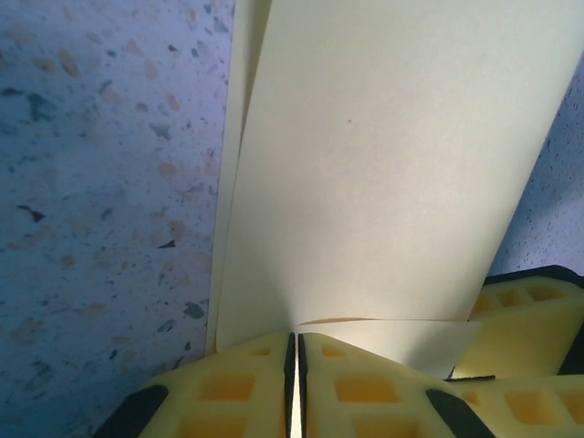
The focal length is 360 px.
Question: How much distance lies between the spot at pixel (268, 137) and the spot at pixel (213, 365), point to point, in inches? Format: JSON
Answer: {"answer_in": 1.9}

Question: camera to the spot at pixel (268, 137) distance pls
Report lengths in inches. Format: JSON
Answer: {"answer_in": 2.9}

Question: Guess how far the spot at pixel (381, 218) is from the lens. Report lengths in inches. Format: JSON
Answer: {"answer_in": 4.0}

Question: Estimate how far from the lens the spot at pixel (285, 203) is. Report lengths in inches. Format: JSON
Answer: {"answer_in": 3.2}

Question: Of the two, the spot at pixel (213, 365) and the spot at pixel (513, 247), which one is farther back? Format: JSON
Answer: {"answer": "spot at pixel (513, 247)"}

